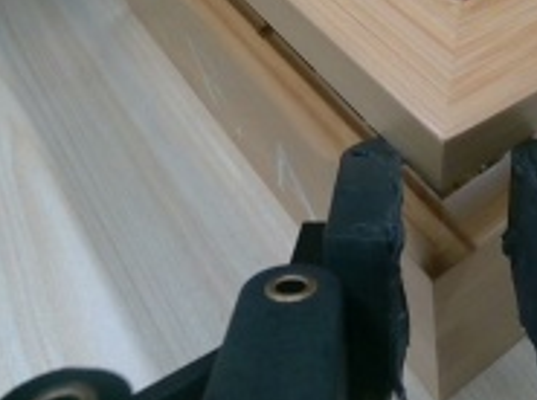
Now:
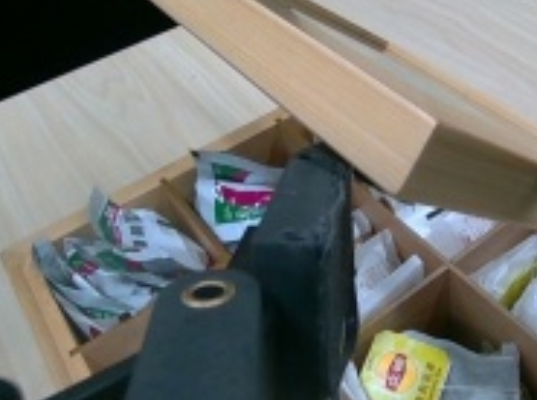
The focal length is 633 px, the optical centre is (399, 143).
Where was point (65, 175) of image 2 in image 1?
out of view
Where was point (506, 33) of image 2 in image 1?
out of view
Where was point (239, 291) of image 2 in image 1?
on the gripper
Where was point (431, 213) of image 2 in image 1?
out of view
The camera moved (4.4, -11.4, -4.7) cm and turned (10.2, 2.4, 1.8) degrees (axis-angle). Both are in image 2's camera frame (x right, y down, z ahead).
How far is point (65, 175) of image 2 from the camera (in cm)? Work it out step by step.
Match in image 1: out of view, so can't triangulate
Depth ≈ 44.5 cm
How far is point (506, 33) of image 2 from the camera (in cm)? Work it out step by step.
Match in image 1: out of view, so can't triangulate
Depth ≈ 54.8 cm
